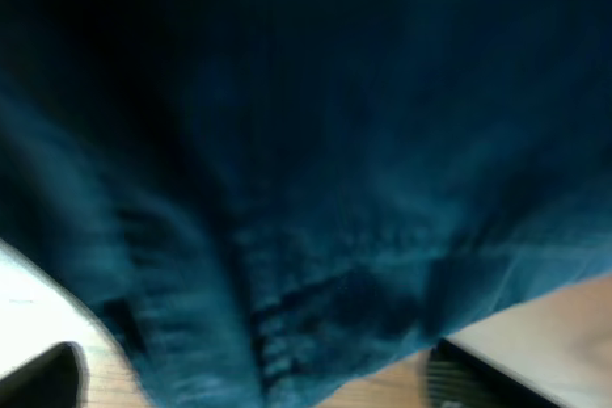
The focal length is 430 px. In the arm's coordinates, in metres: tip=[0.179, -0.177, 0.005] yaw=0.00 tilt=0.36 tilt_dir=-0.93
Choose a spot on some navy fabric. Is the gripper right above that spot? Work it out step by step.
Navy fabric: pixel (307, 164)
Spot straight below the gripper: (231, 285)
Offset right in the picture ≈ 0.019 m
Offset up in the picture ≈ 0.031 m
Picture right, in the arm's axes = (cos(yaw), sin(yaw)) = (cos(0.00), sin(0.00)) = (1.000, 0.000)
Picture up, in the arm's axes = (-sin(yaw), cos(yaw)) = (0.000, 1.000)
Move = offset right × picture right + offset up × picture up = 0.019 × (1.000, 0.000) + 0.031 × (0.000, 1.000) = (0.019, 0.031) m
New position = tip + move = (0.179, -0.177) + (0.019, 0.031) = (0.198, -0.146) m
Length of the move = √(0.019² + 0.031²) = 0.036 m
Lined up (within 0.02 m)? 0.036 ≥ 0.02, so no
